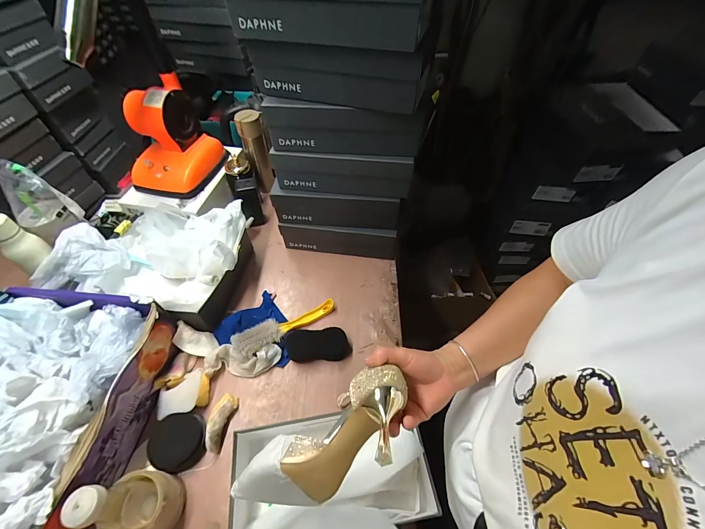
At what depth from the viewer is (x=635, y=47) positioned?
1.101 meters

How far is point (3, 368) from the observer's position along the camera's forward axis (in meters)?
0.478

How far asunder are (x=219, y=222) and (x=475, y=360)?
622 millimetres

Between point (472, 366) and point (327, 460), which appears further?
point (472, 366)

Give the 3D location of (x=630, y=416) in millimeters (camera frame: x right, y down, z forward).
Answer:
(175, 96, 193)

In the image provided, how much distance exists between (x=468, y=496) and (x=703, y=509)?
0.831ft

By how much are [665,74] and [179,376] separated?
1926 millimetres

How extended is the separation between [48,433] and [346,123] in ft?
2.119

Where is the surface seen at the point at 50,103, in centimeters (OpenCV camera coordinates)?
(-72.2, -38.4, 73.1)

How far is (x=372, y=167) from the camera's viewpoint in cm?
61.5

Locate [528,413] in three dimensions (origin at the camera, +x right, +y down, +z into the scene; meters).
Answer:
(0.152, 0.129, 0.265)

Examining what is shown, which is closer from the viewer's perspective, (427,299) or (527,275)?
(527,275)

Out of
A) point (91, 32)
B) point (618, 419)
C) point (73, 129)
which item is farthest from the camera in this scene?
point (73, 129)

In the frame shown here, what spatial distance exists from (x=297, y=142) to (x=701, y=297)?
1.926 ft

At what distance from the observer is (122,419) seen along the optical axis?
50.7 cm

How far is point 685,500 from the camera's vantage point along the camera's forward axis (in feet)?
0.536

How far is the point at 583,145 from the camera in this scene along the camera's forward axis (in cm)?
102.9

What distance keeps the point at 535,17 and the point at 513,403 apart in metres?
0.924

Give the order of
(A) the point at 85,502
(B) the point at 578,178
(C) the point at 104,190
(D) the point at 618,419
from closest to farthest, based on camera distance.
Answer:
(D) the point at 618,419, (A) the point at 85,502, (B) the point at 578,178, (C) the point at 104,190

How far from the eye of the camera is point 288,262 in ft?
2.615

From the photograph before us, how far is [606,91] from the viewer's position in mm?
917

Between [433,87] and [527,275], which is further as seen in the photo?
[433,87]

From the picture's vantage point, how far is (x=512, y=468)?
0.936 feet
